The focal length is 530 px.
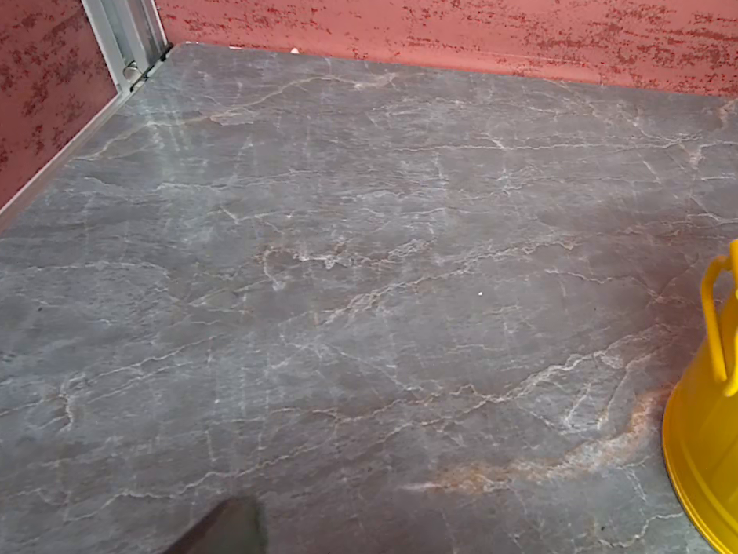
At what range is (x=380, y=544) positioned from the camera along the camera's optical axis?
0.20 meters

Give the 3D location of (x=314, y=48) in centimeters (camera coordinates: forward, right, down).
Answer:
(45.9, -4.3, -18.2)

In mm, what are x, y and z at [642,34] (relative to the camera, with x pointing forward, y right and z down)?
(374, 219, -185)

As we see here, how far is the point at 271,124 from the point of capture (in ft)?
1.19

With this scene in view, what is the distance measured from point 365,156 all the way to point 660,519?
0.794 ft

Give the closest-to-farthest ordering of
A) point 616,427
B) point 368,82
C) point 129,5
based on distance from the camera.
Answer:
point 616,427 < point 368,82 < point 129,5

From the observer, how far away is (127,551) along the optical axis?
0.682 ft

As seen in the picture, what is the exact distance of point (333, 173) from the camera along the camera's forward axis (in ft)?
1.07

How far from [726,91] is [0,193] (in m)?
0.53

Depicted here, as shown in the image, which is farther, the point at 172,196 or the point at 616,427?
the point at 172,196

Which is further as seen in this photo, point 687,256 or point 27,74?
point 27,74

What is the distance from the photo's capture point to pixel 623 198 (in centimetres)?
29.0

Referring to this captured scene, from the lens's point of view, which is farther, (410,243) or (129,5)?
(129,5)

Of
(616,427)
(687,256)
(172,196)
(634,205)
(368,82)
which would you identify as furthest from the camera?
(368,82)

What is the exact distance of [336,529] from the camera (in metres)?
0.20

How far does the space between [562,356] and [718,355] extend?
0.09 m

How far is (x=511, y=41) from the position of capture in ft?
1.34

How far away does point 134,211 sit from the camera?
0.32 m

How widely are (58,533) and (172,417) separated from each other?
0.141 ft

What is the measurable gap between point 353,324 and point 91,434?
99 millimetres

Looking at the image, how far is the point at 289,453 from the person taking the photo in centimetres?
22.0

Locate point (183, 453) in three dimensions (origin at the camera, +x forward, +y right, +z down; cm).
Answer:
(22.7, -6.3, 5.9)

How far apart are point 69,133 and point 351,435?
339 mm
